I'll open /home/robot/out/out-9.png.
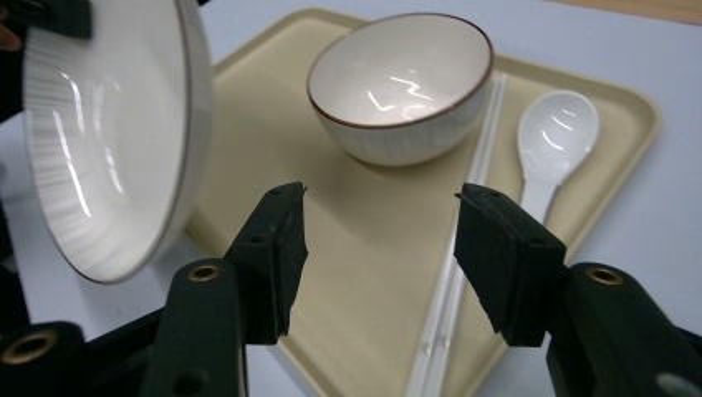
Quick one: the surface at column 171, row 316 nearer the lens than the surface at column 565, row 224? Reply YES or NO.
YES
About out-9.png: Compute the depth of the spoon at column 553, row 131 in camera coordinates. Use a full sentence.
Relative to the camera, the spoon at column 553, row 131 sits at a depth of 264 mm.
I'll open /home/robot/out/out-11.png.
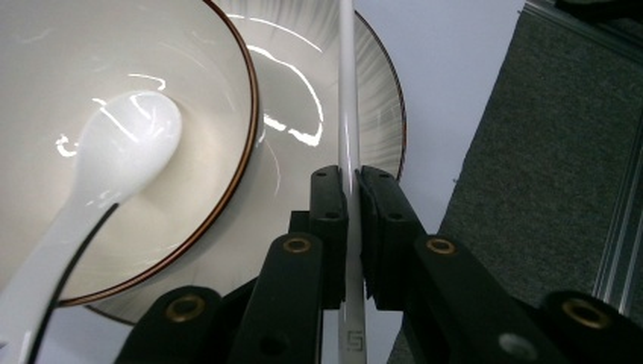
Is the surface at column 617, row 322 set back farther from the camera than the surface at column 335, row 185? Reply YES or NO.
NO
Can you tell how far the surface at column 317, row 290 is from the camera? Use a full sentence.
In this image, the depth of the surface at column 317, row 290 is roughly 60 mm.
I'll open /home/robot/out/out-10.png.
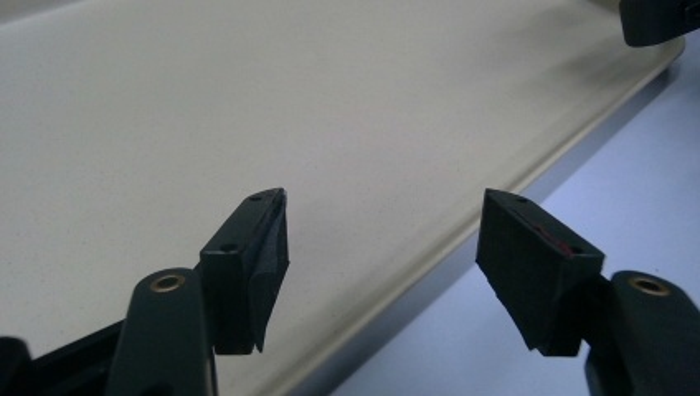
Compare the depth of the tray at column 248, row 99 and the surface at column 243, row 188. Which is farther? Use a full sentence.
Of the pair the tray at column 248, row 99 and the surface at column 243, row 188, the one farther out is the tray at column 248, row 99.
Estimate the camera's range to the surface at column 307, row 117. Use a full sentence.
The image puts the surface at column 307, row 117 at a depth of 237 mm.
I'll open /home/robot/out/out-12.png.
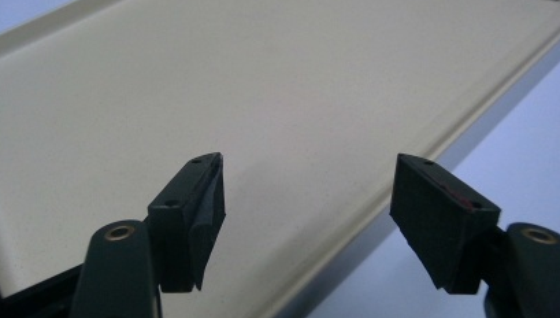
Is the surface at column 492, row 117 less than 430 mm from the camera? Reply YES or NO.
YES
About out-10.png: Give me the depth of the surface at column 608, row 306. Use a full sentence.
The distance from the camera to the surface at column 608, row 306 is 66 mm.
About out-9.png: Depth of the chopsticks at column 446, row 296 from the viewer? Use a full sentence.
The range from the camera to the chopsticks at column 446, row 296 is 230 mm.
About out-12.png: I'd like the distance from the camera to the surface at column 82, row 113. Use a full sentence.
The depth of the surface at column 82, row 113 is 226 mm.
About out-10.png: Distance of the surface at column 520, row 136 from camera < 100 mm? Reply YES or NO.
NO
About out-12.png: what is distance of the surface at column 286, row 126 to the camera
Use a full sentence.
The range from the camera to the surface at column 286, row 126 is 205 mm.
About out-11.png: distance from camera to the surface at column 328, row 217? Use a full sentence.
In camera coordinates, the surface at column 328, row 217 has a depth of 82 mm.
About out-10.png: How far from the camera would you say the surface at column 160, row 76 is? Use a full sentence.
In camera coordinates, the surface at column 160, row 76 has a depth of 252 mm.
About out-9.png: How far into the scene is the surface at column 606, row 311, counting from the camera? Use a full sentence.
The image puts the surface at column 606, row 311 at a depth of 60 mm.
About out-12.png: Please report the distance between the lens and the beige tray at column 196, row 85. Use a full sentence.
Along the camera's viewing axis, the beige tray at column 196, row 85 is 231 mm out.
